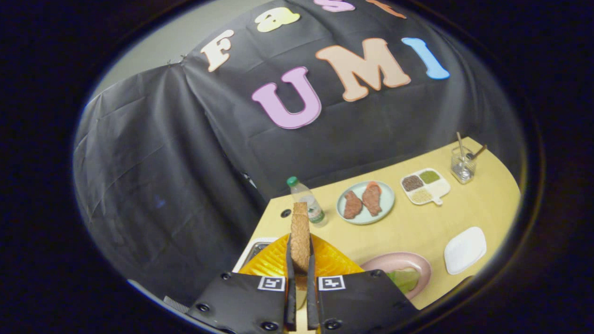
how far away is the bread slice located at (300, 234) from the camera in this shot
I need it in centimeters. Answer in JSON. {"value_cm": 11.0}
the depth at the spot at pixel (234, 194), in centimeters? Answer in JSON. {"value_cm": 81.6}
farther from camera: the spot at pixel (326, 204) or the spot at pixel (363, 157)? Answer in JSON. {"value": "spot at pixel (363, 157)"}
